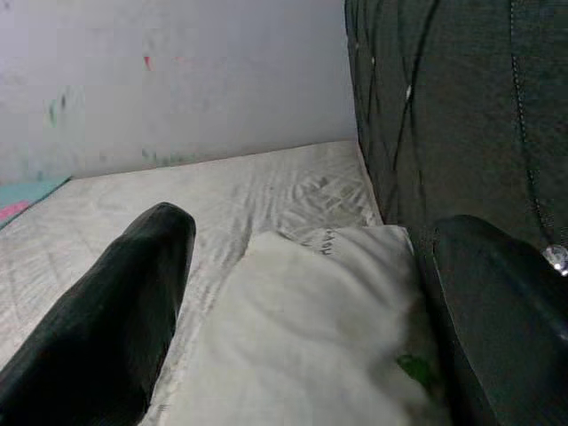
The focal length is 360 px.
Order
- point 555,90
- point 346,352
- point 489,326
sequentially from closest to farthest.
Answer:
1. point 489,326
2. point 555,90
3. point 346,352

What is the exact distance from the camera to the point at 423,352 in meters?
0.375

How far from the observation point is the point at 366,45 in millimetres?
736

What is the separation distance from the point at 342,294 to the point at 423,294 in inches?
4.64

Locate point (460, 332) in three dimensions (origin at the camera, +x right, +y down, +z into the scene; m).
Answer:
(0.044, 0.031, 0.091)

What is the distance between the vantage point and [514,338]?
0.222 ft

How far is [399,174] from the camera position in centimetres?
55.4

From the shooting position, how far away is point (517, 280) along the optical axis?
0.221 feet

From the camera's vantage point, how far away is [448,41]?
0.297 meters

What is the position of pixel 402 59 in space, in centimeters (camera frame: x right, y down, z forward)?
(14.7, -18.9, 45.1)

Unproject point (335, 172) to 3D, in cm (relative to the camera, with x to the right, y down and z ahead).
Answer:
(14.3, -10.6, 104.7)

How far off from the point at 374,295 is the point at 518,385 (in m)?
0.366

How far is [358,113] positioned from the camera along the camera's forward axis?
3.511 ft

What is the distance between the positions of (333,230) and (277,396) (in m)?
0.293

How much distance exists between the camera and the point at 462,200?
0.976ft

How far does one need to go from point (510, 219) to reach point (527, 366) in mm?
185

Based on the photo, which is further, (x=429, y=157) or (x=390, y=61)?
(x=390, y=61)

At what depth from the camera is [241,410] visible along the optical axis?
33.6 cm

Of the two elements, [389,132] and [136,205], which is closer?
[389,132]

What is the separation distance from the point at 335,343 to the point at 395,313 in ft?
0.267

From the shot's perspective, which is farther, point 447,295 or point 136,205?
point 136,205

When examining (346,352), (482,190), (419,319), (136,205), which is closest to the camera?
(482,190)

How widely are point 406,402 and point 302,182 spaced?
77.0 cm
